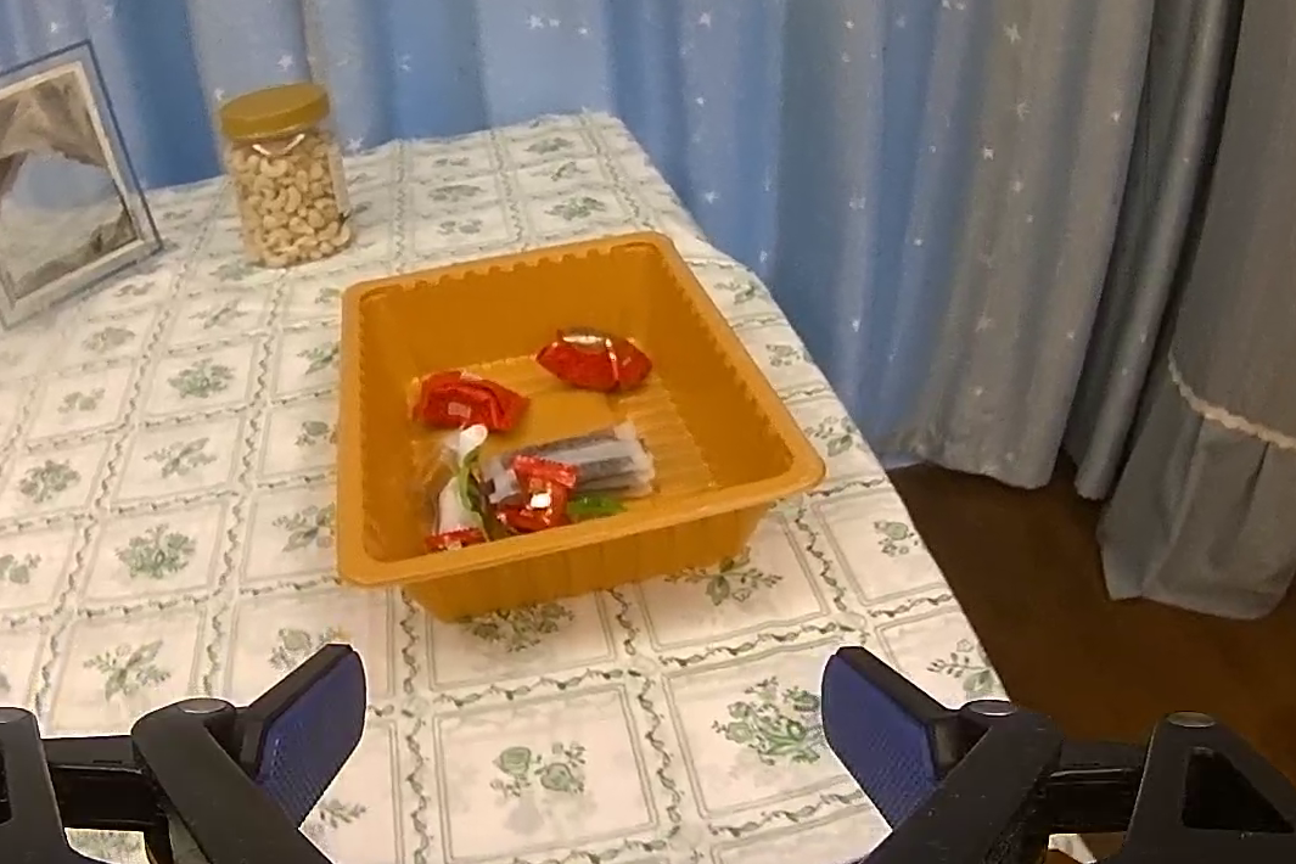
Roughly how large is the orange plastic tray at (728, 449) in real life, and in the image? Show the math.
True span ≈ 21.3 cm
Edge pixels: (340, 464), (765, 380)
Span in pixels = √((765 - 340)² + (464 - 380)²) = 433 px
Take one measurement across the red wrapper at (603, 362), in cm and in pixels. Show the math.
True span ≈ 6.6 cm
Edge pixels: (542, 350), (648, 372)
Span in pixels = √((648 - 542)² + (372 - 350)²) = 108 px
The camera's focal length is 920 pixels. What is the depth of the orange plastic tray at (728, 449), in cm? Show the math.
Distance from the camera = focal length × true span / span in pixels = 920 × 21.3 / 433 = 45.3 cm
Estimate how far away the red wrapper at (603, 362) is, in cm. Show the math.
Distance from the camera = focal length × true span / span in pixels = 920 × 6.6 / 108 = 56.2 cm
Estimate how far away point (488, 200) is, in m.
0.808
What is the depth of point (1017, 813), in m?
0.071
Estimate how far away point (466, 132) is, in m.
1.041
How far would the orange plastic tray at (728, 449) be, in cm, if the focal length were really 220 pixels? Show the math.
Distance from the camera = focal length × true span / span in pixels = 220 × 21.3 / 433 = 10.8 cm
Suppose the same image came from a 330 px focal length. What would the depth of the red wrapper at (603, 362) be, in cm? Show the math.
Distance from the camera = focal length × true span / span in pixels = 330 × 6.6 / 108 = 20.2 cm
